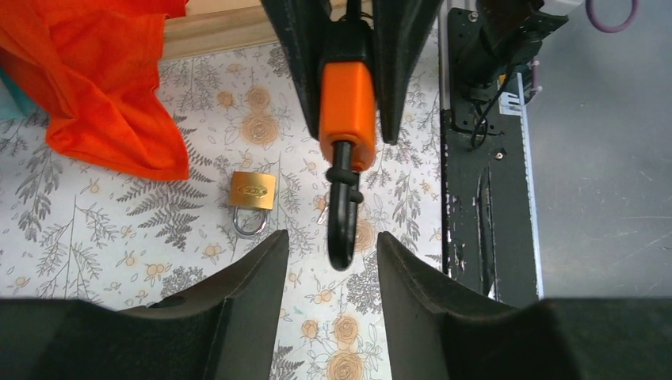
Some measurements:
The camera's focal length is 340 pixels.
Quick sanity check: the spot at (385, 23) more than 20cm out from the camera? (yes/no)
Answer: No
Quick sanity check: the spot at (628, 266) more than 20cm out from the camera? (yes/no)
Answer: Yes
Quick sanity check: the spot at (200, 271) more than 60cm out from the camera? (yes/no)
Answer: No
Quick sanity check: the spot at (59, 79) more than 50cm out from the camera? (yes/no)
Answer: No
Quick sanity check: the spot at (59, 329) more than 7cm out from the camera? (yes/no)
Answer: No
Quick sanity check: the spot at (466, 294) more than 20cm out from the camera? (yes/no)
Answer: No
